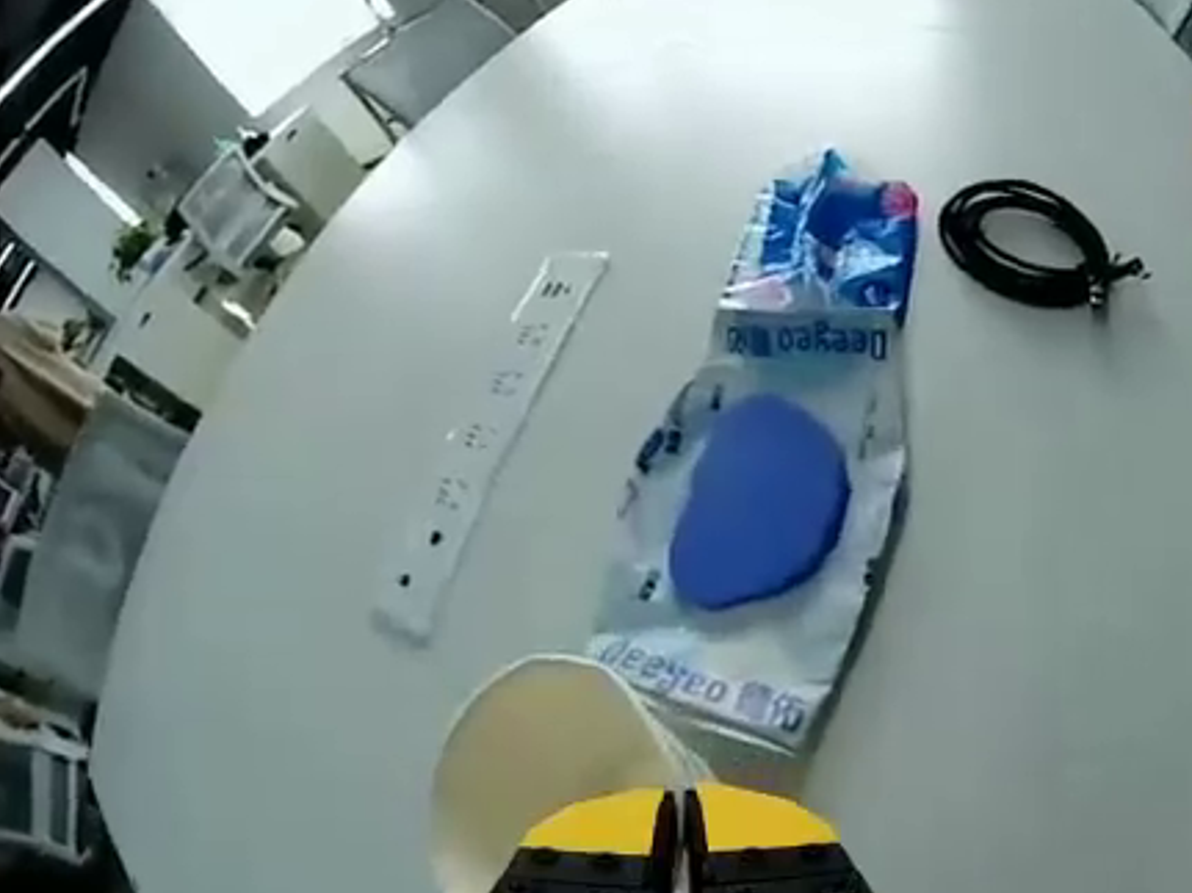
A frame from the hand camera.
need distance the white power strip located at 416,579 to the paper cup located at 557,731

about 0.236 meters

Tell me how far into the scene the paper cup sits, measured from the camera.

about 0.131 meters

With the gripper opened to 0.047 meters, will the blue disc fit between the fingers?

no

